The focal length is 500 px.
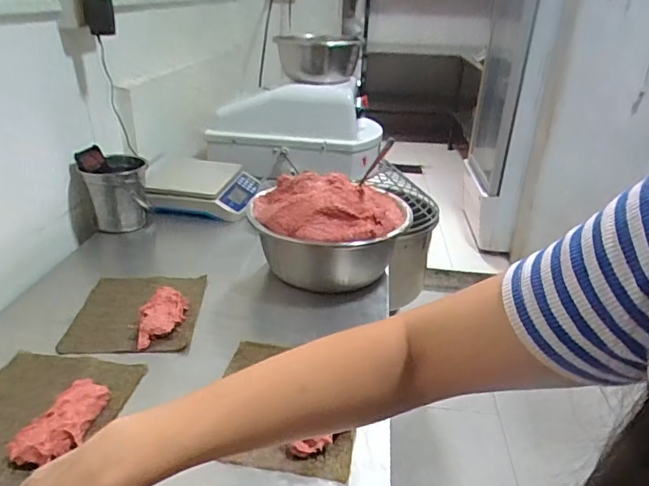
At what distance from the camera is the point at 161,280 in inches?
34.29

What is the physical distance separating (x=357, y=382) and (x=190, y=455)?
0.117 metres

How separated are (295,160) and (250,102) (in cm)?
21.4

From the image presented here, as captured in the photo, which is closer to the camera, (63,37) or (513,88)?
(63,37)

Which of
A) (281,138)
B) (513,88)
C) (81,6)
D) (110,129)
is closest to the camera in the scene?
(81,6)

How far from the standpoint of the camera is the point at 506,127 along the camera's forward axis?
2.322m

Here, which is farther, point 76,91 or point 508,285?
point 76,91

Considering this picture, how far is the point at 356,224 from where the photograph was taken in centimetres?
80.0

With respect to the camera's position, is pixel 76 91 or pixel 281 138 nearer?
pixel 76 91

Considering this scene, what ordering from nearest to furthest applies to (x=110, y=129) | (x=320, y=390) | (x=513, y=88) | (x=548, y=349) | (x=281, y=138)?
(x=548, y=349) < (x=320, y=390) < (x=110, y=129) < (x=281, y=138) < (x=513, y=88)

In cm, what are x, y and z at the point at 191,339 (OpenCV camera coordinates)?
(-19.4, 14.1, 73.0)

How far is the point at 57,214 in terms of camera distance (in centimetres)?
100.1

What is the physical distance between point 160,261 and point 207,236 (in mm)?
123

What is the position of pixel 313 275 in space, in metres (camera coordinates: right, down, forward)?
(-0.018, 0.055, 0.843)

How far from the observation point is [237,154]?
1530mm

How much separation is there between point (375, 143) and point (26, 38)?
3.066 feet

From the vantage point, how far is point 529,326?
274 mm

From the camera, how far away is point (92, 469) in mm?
302

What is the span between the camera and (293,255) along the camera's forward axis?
815mm

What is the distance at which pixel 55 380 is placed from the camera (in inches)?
25.65

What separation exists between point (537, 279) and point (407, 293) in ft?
4.669

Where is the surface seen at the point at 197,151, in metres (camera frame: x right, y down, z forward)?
(-0.396, -0.286, 1.561)

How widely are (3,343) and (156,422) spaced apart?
1.625ft
